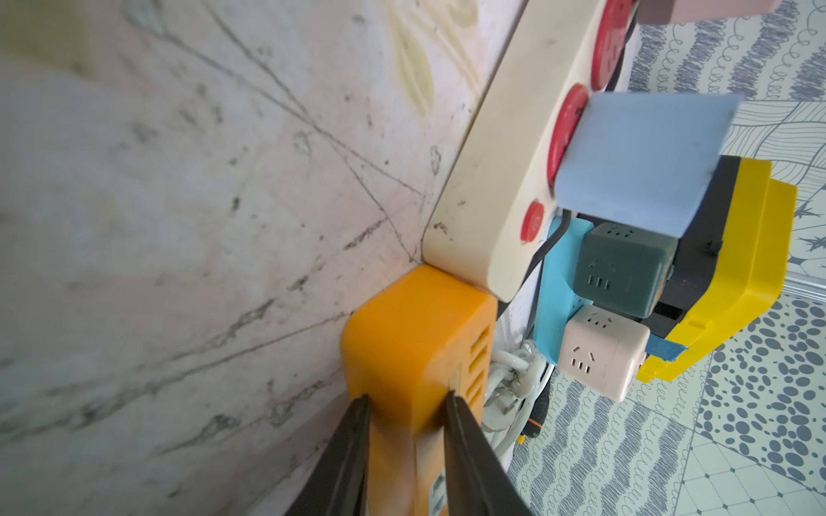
Does the orange socket at 415,330 lie closer than 1 cm to the tips of the claw? No.
